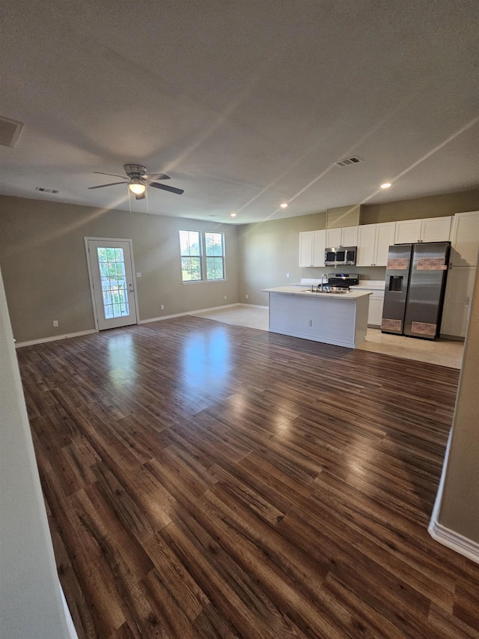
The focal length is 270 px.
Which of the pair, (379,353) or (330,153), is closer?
(330,153)

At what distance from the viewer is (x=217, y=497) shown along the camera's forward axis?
1814 millimetres

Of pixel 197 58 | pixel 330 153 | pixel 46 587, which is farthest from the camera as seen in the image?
pixel 330 153

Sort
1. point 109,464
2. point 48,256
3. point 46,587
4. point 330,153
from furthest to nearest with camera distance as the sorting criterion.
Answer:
point 48,256 → point 330,153 → point 109,464 → point 46,587

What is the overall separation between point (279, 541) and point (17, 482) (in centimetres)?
139

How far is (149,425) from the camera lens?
2.63 metres

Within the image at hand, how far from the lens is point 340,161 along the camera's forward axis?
136 inches

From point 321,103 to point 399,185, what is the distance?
3.15 m

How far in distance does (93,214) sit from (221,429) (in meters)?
5.67

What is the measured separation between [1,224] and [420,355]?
7.59m

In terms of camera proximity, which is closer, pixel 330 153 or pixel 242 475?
pixel 242 475

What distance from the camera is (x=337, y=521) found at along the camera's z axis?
5.38ft

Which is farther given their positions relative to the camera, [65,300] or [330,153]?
[65,300]

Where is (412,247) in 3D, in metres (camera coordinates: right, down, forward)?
(3.34, -1.39, 5.23)

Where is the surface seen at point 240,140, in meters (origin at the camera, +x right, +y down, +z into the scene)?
(0.01, -1.91, 2.88)

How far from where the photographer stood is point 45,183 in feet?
13.7

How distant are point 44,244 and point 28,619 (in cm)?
606

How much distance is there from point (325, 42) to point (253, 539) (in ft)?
9.69

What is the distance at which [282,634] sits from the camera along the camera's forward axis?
3.77ft

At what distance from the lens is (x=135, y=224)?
671 centimetres

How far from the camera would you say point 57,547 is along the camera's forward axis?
152 cm

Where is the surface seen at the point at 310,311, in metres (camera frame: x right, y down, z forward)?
(1.39, -0.16, 5.27)

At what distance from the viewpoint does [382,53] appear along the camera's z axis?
1.72 meters
